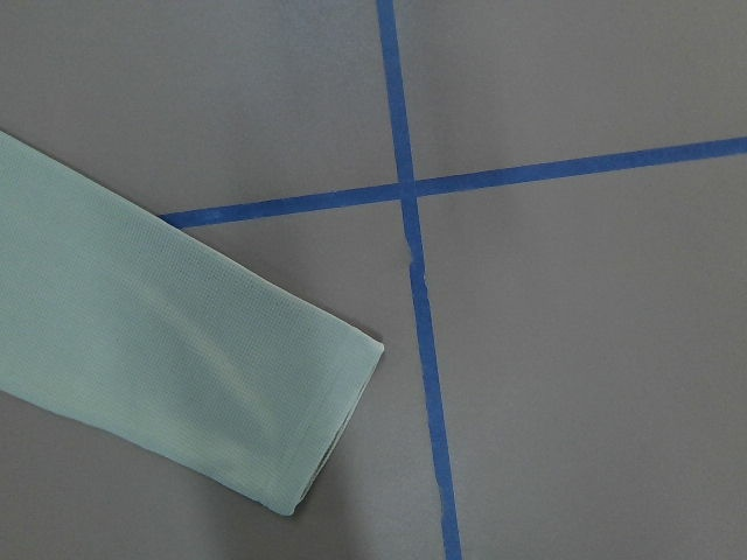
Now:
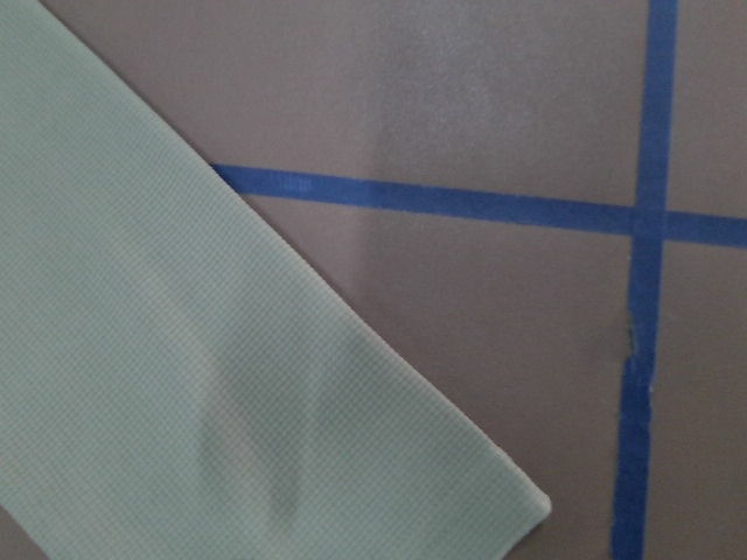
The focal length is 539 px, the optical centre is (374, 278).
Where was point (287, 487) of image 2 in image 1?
[254, 376]
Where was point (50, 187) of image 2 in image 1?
[69, 251]
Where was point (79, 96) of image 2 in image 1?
[66, 192]
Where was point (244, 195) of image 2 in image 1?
[183, 229]
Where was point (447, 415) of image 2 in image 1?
[326, 318]
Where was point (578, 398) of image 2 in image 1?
[389, 291]
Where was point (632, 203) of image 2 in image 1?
[396, 181]
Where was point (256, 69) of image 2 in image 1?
[167, 151]
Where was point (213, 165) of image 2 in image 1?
[159, 216]
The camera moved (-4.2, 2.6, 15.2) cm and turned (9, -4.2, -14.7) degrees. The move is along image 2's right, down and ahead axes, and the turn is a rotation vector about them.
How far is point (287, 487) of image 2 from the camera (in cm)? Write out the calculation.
Match in image 1: (254, 376)
Lens distortion: small
Without the rotation = (254, 376) rotated by (-9, 4.2, 14.7) degrees = (259, 434)
Parallax in y = 434 - 487 = -53 px
Pixels from centre = 434 - 278 = 156 px
Depth = (focal length × move down - pixels from centre × move ahead) / parallax = (539 × 2.6 - 156 × 15.2) / (-53) = (1401.4 - 2371.2) / (-53) = -969.8 / (-53) = 18.3 cm
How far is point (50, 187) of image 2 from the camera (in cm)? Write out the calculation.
Match in image 1: (69, 251)
Lens distortion: small
Without the rotation = (69, 251) rotated by (-9, 4.2, 14.7) degrees = (126, 266)
Parallax in y = 266 - 187 = 79 px
Pixels from centre = 266 - 278 = -12 px
Depth = (focal length × move down - pixels from centre × move ahead) / parallax = (539 × 2.6 - (-12) × 15.2) / 79 = (1401.4 - (-182.4)) / 79 = 1583.8 / 79 = 20.0 cm
